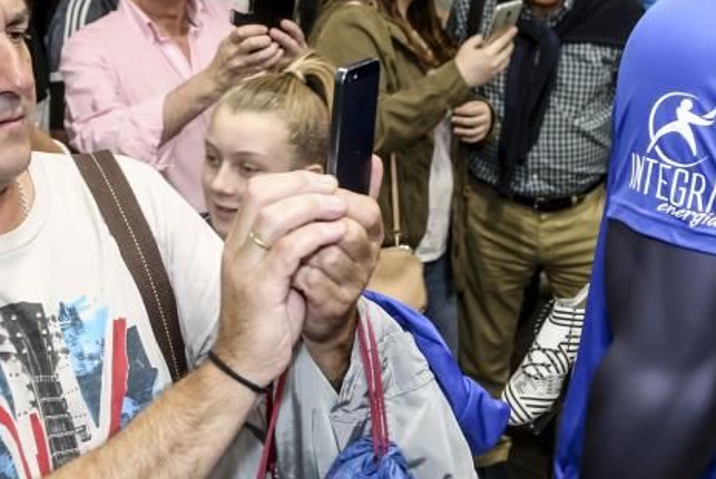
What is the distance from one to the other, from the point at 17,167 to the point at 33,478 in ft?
1.06

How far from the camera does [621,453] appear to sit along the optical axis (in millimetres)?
1411

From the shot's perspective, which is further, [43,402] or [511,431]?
[511,431]

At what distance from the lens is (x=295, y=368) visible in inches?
49.4

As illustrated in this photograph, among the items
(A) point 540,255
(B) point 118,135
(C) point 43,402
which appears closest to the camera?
(C) point 43,402

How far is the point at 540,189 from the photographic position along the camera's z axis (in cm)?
348

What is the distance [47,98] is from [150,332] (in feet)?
7.57

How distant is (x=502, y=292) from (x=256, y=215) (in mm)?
2686

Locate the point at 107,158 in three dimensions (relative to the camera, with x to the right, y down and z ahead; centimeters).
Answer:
(-30, -10, 140)

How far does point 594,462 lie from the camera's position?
144 cm

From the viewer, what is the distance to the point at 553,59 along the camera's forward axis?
3.45 meters

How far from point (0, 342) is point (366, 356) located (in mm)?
385

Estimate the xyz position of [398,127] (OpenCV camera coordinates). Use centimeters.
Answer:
(11, -29, 305)

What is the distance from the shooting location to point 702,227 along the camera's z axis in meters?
1.34

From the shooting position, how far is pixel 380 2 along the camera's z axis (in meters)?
3.28

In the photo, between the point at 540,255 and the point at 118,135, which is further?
the point at 540,255

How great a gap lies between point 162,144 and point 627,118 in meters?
1.51

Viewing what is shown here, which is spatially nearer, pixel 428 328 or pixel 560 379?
pixel 428 328

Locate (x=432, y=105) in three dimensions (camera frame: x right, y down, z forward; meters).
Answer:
(0.19, -0.35, 3.06)

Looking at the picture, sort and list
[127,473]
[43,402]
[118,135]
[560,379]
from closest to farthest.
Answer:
[127,473], [43,402], [560,379], [118,135]

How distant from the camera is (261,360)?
3.40 ft

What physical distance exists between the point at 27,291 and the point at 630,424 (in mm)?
714

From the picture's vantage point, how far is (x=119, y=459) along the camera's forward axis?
3.31 ft
